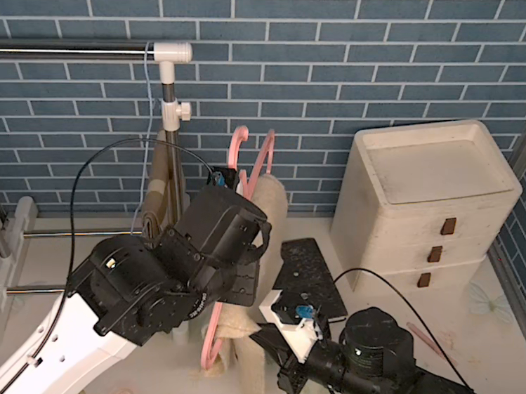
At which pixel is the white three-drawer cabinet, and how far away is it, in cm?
(419, 208), 90.9 cm
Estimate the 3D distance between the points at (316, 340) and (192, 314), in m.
0.241
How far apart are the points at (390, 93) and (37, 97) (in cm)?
70.0
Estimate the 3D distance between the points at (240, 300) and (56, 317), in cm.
21.9
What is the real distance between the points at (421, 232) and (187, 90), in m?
0.524
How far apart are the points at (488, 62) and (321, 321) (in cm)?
66.3
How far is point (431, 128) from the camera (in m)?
1.018
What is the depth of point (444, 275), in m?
1.060
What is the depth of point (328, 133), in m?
1.099
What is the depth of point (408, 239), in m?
0.965
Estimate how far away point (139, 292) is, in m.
0.400
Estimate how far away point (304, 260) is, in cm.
112.4
